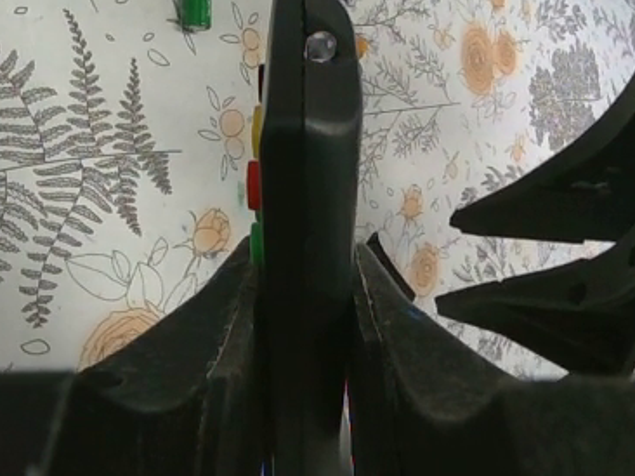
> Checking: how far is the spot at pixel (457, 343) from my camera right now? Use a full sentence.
Measured from the camera, the spot at pixel (457, 343) is 90 mm away.
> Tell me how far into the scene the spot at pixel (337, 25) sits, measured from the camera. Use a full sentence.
From the viewpoint of this photo, the spot at pixel (337, 25) is 98 mm away.
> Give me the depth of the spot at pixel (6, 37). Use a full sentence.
The spot at pixel (6, 37) lies at roughly 197 mm from the camera.
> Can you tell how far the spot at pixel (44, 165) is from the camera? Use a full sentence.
From where the picture was taken, the spot at pixel (44, 165) is about 209 mm away.
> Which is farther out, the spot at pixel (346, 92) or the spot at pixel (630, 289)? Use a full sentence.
Of the spot at pixel (346, 92) and the spot at pixel (630, 289), the more distant from the viewpoint is the spot at pixel (630, 289).
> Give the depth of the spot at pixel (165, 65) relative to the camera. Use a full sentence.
From the lens, the spot at pixel (165, 65) is about 241 mm away.
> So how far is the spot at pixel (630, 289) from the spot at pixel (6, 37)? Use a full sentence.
The distance of the spot at pixel (630, 289) from the spot at pixel (6, 37) is about 205 mm.
